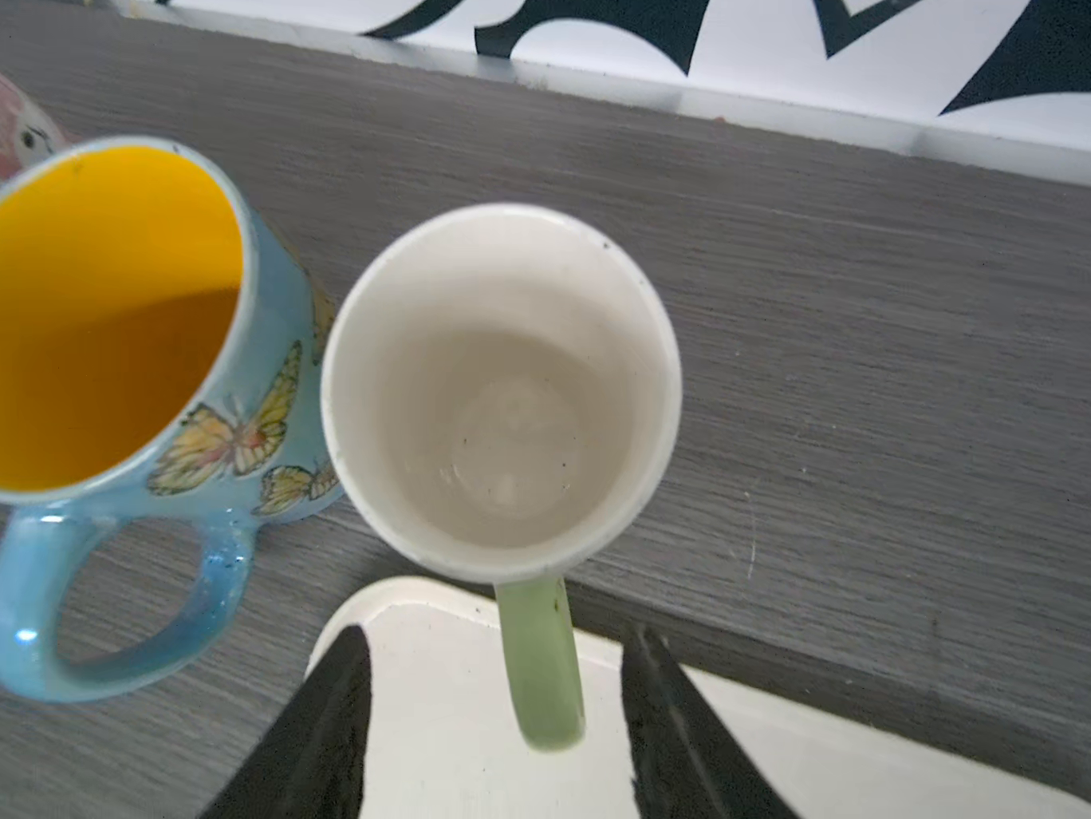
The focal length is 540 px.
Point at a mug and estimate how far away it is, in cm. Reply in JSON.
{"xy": [117, 328], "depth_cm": 17.2}
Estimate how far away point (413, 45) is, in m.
0.322
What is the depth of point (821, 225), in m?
0.242
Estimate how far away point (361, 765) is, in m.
0.083
